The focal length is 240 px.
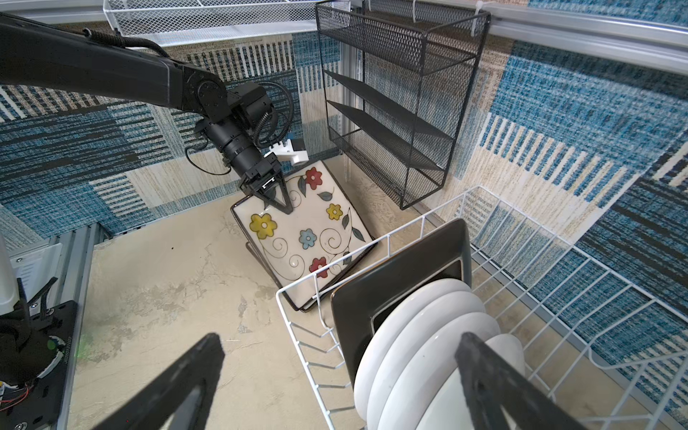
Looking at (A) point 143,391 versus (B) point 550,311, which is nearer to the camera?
(A) point 143,391

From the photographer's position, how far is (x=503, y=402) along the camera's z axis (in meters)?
0.069

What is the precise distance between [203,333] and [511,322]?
1.761ft

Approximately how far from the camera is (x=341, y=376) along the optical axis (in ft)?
1.220

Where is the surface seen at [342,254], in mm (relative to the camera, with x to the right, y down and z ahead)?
(3, 83, 511)

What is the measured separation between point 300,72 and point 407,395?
699 millimetres

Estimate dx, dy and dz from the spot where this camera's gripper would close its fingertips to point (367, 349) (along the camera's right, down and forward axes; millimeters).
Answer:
(29, 81, 153)

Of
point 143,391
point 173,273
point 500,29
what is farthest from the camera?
point 173,273

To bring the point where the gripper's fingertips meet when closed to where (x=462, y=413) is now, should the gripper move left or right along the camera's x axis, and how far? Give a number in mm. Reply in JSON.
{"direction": "right", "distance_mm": 102}

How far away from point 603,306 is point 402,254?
37.1 cm

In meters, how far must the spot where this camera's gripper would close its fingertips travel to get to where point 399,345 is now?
0.169

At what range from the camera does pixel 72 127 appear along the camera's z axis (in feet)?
1.602

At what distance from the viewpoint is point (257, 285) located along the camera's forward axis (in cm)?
48.0

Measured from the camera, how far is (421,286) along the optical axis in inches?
10.64

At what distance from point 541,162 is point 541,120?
0.062 metres

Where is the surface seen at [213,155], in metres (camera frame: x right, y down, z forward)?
(-0.347, -0.146, 0.662)

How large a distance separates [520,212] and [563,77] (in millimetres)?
208

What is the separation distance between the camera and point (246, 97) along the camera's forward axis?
0.407 m

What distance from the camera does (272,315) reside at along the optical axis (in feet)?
1.441

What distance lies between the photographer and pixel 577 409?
1.121 ft

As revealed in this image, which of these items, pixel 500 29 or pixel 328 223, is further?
pixel 328 223

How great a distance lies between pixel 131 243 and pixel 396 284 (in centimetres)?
62.1

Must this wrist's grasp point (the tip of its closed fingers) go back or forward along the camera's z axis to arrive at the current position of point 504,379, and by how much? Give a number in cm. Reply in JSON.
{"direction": "back", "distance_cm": 2.5}

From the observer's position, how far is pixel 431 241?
274 millimetres

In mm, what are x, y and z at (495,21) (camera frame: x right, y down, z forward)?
(219, -252, 340)

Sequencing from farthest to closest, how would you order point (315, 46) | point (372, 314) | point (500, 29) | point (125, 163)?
point (315, 46) > point (125, 163) > point (500, 29) > point (372, 314)

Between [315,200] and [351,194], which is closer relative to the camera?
[315,200]
